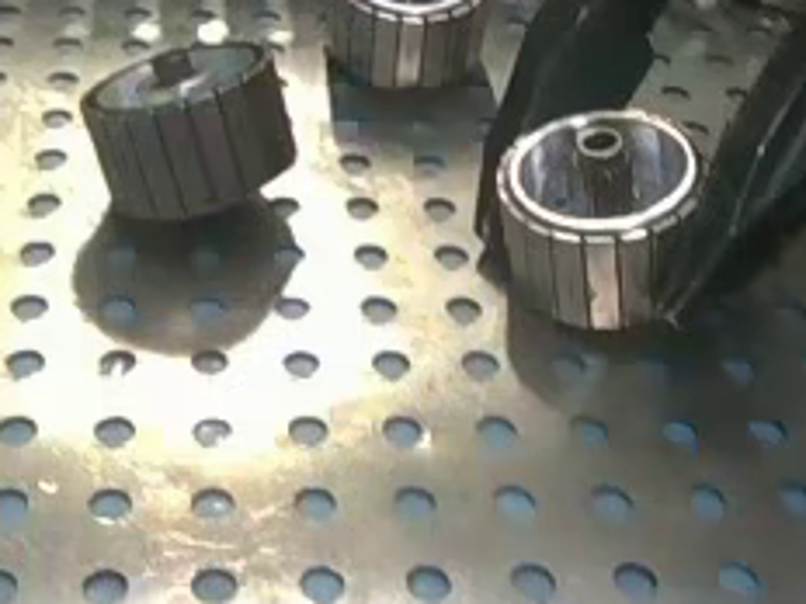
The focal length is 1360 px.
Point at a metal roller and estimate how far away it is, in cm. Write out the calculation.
Position in the image: (189, 130)
Endpoints: (97, 161), (282, 102)
Size in pixels = sqrt((282 - 97)^2 + (161 - 102)^2) = 194 px
Actual size ≈ 3.5 cm
Distance = focal length * actual size / size in pixels = 1360 * 3.5 / 194 = 24.5 cm
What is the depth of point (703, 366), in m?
0.23
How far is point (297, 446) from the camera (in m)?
0.21
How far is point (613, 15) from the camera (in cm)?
26.3
